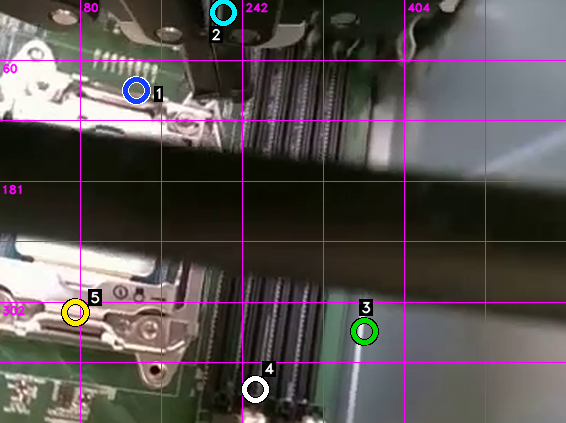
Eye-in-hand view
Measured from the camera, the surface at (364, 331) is 20.3 centimetres away.
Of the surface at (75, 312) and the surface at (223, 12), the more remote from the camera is the surface at (75, 312).
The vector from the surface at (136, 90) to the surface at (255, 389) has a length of 10.6 centimetres.
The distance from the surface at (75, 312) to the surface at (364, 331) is 9.3 centimetres.
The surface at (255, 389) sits 19.2 centimetres from the camera.
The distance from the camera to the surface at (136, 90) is 20.6 centimetres.
